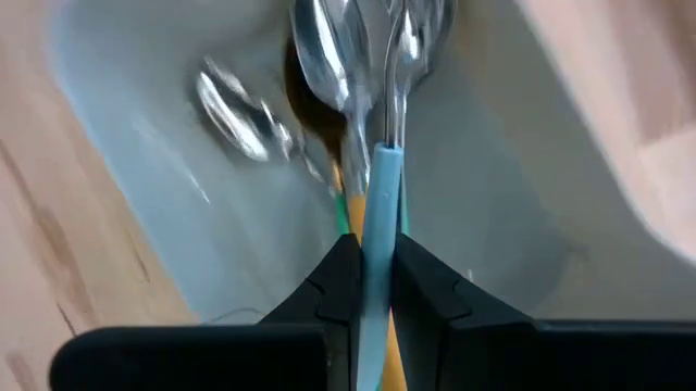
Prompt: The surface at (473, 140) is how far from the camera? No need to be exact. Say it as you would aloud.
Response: Seventeen centimetres

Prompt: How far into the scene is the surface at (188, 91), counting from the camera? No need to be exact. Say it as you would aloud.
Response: Nineteen centimetres

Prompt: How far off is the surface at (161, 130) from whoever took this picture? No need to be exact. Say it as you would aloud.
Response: Nineteen centimetres

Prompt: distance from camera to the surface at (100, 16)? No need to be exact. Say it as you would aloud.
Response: Nineteen centimetres

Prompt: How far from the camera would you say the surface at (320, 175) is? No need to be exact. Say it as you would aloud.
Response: Seventeen centimetres

